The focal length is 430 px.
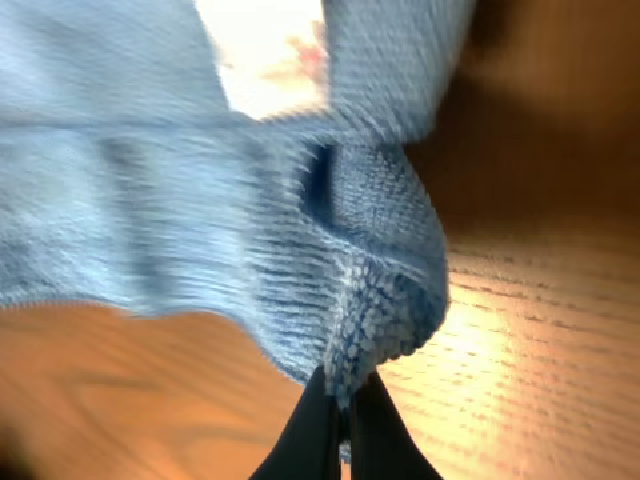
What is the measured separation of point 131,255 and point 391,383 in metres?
0.110

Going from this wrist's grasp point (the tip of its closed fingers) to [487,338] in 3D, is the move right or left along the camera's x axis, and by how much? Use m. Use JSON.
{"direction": "right", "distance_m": 0.045}

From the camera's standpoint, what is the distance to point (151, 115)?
0.141 metres

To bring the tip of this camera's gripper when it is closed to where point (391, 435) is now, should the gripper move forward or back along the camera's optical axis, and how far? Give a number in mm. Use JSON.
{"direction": "back", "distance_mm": 32}

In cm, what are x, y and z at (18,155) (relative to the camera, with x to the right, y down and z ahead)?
(-12.0, -3.4, 17.5)

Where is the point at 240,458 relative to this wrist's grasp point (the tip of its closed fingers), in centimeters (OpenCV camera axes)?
(-4.2, 7.0, 11.4)

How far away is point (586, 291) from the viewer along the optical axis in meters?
0.106

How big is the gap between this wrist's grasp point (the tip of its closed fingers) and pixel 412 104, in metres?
0.069

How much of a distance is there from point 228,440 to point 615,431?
0.536 ft

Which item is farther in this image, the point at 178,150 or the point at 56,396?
the point at 56,396

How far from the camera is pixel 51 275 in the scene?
0.193m

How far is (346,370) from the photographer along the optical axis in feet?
0.277

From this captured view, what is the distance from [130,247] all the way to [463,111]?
0.434 ft

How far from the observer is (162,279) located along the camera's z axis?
0.168m

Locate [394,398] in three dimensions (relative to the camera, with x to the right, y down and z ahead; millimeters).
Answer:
(26, 55, 149)

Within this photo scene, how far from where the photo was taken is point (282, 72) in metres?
0.109

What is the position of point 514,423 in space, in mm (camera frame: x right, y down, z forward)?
(59, 56, 129)

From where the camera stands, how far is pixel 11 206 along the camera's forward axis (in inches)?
7.35

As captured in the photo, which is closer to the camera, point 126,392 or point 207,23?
point 207,23

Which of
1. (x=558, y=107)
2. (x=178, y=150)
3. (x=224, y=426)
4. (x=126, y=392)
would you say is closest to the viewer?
(x=558, y=107)

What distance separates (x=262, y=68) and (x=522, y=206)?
0.075 m

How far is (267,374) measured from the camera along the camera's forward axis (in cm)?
17.9

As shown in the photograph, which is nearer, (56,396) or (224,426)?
(224,426)

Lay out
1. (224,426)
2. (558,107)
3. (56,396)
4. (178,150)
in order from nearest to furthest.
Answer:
(558,107) → (178,150) → (224,426) → (56,396)

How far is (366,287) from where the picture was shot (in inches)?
3.68

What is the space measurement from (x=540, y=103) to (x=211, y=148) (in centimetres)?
9.3

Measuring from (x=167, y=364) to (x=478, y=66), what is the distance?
0.623 ft
